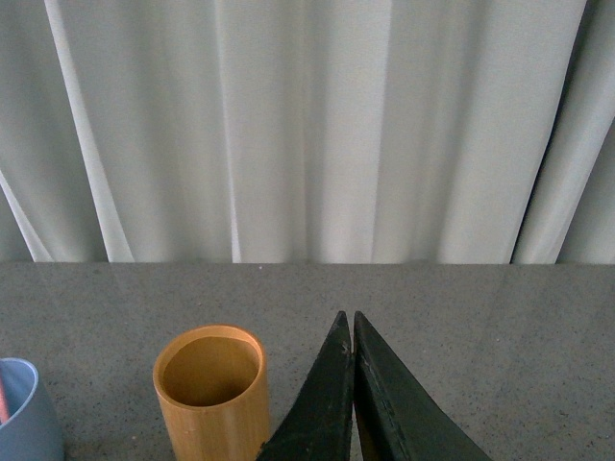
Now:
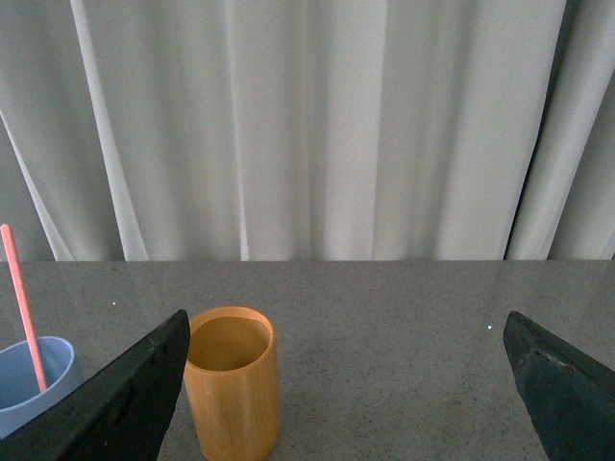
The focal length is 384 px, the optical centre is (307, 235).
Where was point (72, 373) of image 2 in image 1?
[37, 398]
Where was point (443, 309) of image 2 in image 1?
[447, 319]
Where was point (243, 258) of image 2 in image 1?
[235, 260]
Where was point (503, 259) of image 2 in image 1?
[509, 263]
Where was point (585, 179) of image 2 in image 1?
[600, 179]
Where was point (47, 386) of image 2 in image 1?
[9, 415]
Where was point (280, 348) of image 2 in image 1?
[272, 362]
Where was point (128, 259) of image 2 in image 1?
[111, 260]
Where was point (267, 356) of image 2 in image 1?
[256, 387]
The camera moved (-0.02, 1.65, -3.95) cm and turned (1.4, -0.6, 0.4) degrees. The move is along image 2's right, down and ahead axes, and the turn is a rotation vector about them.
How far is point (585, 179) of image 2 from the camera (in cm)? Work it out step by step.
Same point in image 1: (600, 179)
Lens distortion: small
Corrected for the turn = (600, 179) rotated by (-1.4, 0.6, -0.4) degrees = (605, 186)
Parallax in x = 605 - 585 = 20 px
Pixels from centre = 605 - 307 = 298 px
Depth = (focal length * move right - pixels from centre * move ahead) / parallax = (384 * (-0.02) - 298 * (-3.95)) / 20 = (-7.68 - (-1177.1)) / 20 = 1169.42 / 20 = 58.5 cm
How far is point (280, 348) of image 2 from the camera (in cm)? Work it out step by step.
Same point in image 1: (272, 362)
Lens distortion: small
Corrected for the turn = (272, 362) rotated by (-1.4, 0.6, -0.4) degrees = (277, 373)
Parallax in y = 373 - 348 = 25 px
Pixels from centre = 373 - 235 = 138 px
Depth = (focal length * move down - pixels from centre * move ahead) / parallax = (384 * 1.65 - 138 * (-3.95)) / 25 = (633.6 - (-545.1)) / 25 = 1178.7 / 25 = 47.1 cm
